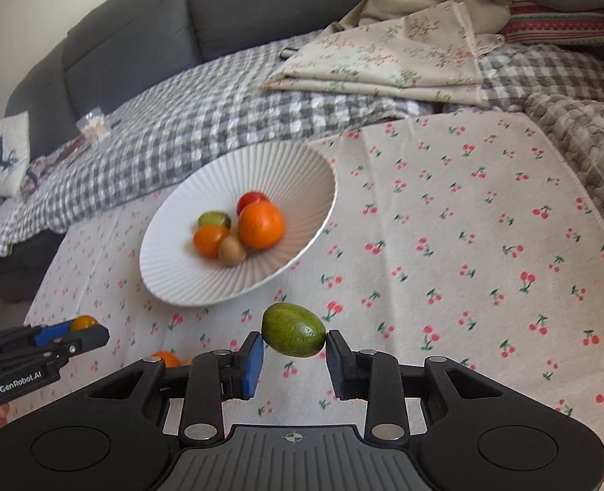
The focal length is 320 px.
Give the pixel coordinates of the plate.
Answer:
[174,265]

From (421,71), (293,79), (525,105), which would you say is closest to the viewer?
(525,105)

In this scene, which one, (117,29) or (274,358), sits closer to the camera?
(274,358)

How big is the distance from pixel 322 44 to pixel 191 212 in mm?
389

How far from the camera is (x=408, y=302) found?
22.5 cm

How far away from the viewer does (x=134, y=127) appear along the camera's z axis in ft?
1.771

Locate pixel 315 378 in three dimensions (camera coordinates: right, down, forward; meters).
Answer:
(0.010, 0.092, 0.209)

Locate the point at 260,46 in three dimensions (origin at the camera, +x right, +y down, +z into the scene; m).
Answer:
(-0.104, -0.522, 0.714)

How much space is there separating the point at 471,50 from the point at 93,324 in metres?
0.526

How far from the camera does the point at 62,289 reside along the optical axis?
15.83 inches

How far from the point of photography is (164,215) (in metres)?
0.343

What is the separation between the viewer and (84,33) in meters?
0.772

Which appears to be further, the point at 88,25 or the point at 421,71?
the point at 88,25

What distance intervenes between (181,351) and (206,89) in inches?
19.40

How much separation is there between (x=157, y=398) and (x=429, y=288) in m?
0.203

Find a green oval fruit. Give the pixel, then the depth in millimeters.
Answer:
[293, 328], 130 millimeters

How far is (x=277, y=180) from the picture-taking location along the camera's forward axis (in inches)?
13.32

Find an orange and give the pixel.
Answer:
(164, 357)

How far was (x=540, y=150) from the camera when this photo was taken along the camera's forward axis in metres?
0.243

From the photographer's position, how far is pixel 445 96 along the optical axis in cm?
32.6
